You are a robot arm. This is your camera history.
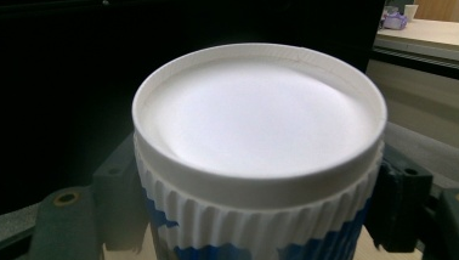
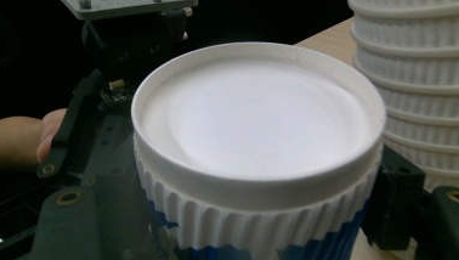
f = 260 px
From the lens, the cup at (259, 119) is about 6.4 cm away.
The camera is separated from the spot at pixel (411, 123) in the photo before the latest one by 149.1 cm.
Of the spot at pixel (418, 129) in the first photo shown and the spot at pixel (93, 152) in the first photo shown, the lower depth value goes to the spot at pixel (93, 152) in the first photo shown.
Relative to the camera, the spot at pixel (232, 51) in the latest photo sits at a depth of 8.3 cm.
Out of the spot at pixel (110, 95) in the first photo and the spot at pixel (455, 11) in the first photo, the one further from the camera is the spot at pixel (455, 11) in the first photo.
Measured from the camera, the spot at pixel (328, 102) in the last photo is 6.8 cm away.
